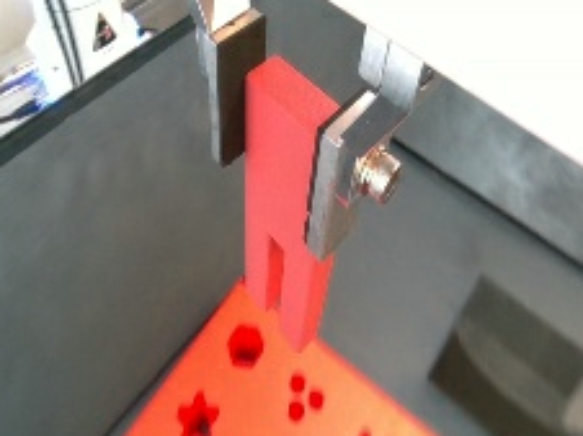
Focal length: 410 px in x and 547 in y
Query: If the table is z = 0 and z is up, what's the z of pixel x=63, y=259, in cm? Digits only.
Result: 10.4
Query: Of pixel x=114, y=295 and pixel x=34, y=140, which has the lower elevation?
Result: pixel x=114, y=295
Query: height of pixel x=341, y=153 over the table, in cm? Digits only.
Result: 32.6
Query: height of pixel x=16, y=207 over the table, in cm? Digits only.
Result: 14.2
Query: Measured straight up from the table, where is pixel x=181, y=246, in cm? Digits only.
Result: 5.9
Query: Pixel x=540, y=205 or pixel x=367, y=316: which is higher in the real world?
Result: pixel x=540, y=205
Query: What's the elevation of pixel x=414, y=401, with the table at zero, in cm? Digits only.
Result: 0.0
